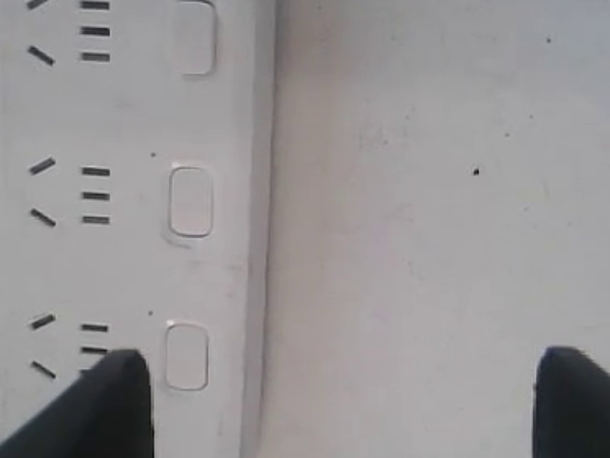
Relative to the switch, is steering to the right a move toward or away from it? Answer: away from
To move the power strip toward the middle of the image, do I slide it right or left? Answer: right
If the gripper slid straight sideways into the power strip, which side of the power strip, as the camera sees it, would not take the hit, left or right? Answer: left
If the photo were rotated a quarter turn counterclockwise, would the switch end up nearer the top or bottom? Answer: bottom
